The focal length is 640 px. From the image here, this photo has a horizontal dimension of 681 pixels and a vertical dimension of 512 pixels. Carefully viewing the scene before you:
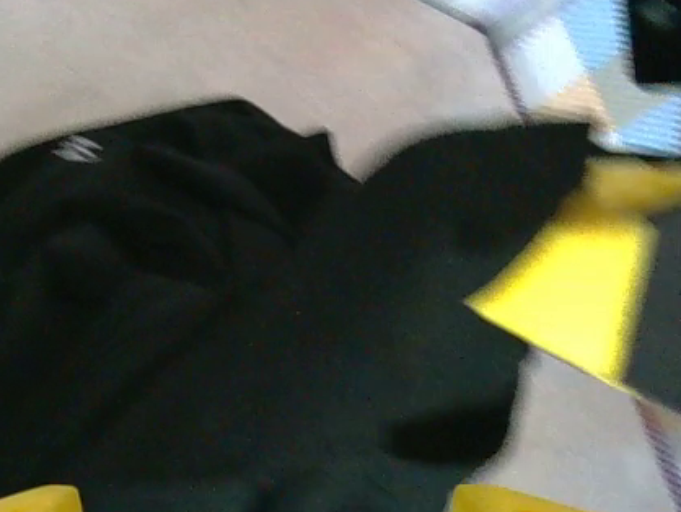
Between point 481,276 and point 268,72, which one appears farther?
point 268,72

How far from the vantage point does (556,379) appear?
2.024 ft

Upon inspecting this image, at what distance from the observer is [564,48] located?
0.879 meters

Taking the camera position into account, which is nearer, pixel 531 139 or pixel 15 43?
pixel 531 139

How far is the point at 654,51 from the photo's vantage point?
0.193 metres

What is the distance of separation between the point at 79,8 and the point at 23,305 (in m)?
0.253

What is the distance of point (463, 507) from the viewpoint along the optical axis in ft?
0.293

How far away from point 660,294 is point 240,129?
315 mm

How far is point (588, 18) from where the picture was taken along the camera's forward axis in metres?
0.860

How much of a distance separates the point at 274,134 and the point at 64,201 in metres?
0.187

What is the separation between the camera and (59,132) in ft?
1.140

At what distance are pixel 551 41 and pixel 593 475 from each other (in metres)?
0.567

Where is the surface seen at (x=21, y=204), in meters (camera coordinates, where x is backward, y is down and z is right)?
(-0.280, -0.024, -0.147)

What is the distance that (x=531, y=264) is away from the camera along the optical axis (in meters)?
0.145

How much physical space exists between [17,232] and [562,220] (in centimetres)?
22.6

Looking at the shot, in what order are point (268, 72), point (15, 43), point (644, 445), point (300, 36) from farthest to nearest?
point (644, 445) → point (300, 36) → point (268, 72) → point (15, 43)

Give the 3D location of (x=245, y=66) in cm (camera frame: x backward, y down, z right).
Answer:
(-49.4, -14.6, -7.4)

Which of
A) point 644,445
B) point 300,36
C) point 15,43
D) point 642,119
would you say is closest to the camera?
point 15,43

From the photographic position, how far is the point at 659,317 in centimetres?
14.5

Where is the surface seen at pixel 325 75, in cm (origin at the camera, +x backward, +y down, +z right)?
(-56.8, -15.7, -1.5)

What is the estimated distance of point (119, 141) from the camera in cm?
34.8

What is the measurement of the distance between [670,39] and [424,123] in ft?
1.556

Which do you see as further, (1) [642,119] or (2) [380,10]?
(1) [642,119]
